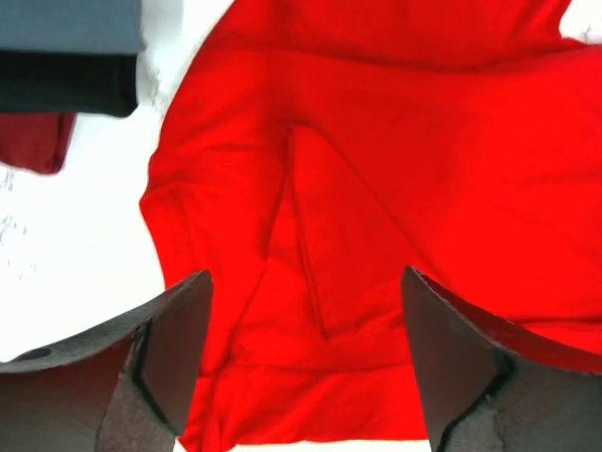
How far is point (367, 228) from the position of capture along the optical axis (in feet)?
0.937

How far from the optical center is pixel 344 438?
1.055 feet

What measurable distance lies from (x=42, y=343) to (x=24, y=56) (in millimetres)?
205

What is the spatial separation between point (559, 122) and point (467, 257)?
0.375 ft

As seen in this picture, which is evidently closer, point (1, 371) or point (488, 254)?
point (1, 371)

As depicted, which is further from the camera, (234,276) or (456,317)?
(234,276)

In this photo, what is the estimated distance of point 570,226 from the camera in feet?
0.956

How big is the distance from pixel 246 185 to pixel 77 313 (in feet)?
0.524

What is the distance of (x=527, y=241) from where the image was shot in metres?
0.293

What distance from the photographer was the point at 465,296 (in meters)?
0.301

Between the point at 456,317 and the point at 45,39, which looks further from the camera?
the point at 45,39

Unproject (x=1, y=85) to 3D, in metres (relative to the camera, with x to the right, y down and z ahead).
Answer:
(-0.161, -0.076, 0.213)

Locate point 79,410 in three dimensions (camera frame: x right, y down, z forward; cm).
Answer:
(-3.6, 3.0, 6.4)

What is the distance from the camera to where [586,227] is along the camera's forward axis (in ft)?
0.958

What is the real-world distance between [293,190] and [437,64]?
129 mm

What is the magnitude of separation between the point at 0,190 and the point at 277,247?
0.632 ft

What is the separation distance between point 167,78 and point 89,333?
21.4 centimetres

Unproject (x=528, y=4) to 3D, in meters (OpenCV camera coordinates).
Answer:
(0.149, -0.146, 0.254)

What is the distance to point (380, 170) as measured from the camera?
276 millimetres

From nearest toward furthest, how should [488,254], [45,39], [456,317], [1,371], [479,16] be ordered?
1. [1,371]
2. [456,317]
3. [45,39]
4. [479,16]
5. [488,254]

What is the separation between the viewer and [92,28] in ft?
0.649

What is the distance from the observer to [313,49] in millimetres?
256

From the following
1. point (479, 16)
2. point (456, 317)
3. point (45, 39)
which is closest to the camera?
point (456, 317)
